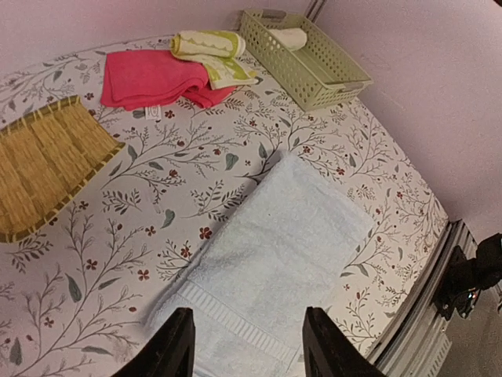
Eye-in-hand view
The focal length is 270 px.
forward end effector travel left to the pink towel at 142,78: 368 mm.
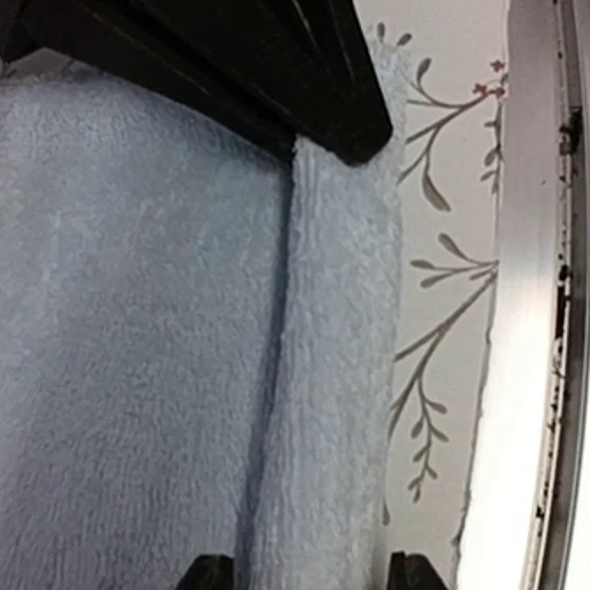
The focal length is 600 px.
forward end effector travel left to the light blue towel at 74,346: 44 mm.
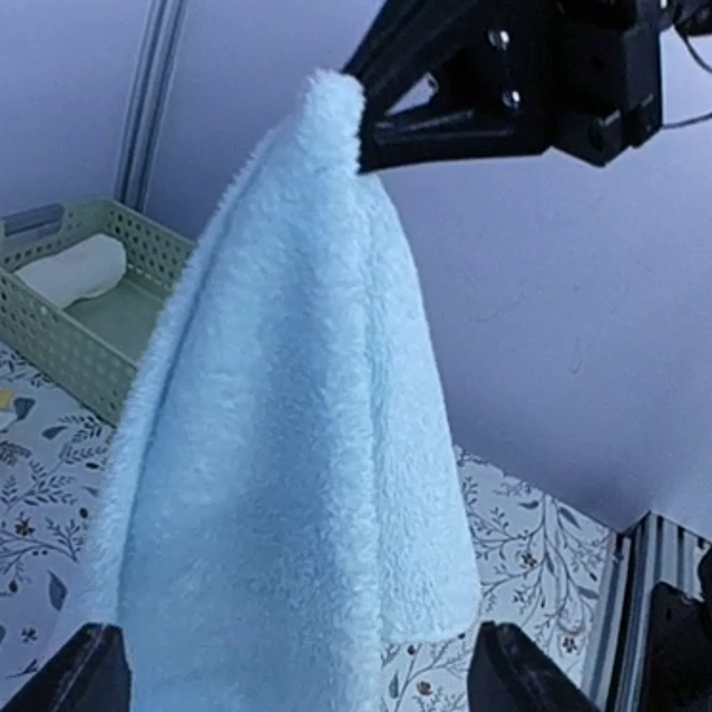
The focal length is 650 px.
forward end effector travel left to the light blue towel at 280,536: 70 mm.
